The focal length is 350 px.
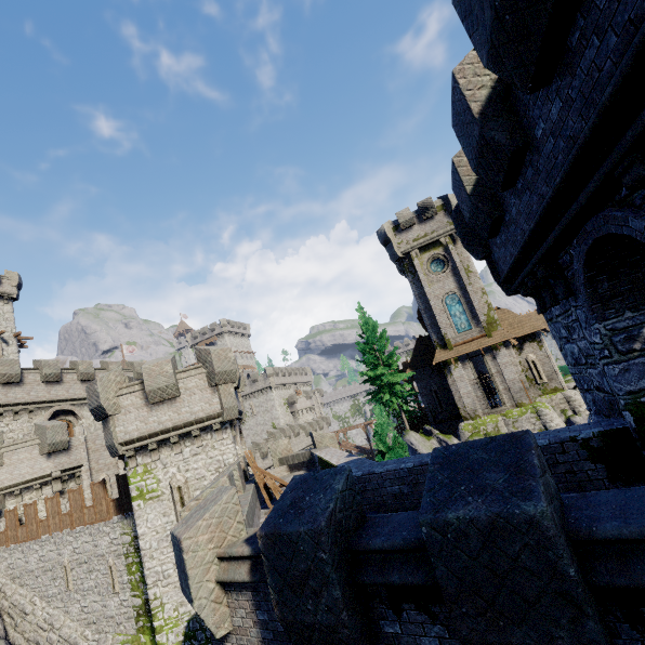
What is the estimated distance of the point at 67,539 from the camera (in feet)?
62.9

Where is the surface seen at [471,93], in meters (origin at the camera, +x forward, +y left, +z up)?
(5.70, -2.38, 3.65)

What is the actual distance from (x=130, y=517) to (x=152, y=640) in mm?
5714

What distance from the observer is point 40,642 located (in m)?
18.4

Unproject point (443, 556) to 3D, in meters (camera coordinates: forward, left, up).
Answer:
(3.85, -1.35, -2.64)

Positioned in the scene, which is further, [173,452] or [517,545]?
[173,452]

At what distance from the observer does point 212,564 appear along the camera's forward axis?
6.50 m

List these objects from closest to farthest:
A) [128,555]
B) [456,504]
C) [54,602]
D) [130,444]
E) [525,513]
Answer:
[525,513] → [456,504] → [130,444] → [128,555] → [54,602]

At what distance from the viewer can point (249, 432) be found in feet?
222

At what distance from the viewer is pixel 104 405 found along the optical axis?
15.5m

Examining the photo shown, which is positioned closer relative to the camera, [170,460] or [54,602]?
[170,460]

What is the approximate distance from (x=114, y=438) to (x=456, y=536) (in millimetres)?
16314

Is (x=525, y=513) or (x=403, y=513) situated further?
(x=403, y=513)

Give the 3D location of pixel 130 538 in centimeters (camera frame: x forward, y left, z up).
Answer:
(1768, 1009, -1136)

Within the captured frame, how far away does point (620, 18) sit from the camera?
9.72 ft

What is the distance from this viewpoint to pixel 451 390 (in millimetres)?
31356

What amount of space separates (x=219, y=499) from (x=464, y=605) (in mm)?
5072

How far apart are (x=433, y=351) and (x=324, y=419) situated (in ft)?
111

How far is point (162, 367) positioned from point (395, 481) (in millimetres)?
12166

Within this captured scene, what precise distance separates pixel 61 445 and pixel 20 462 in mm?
2334

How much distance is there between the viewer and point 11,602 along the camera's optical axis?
64.6ft

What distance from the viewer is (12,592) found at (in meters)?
19.9

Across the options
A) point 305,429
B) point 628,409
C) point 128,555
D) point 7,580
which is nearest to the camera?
point 628,409
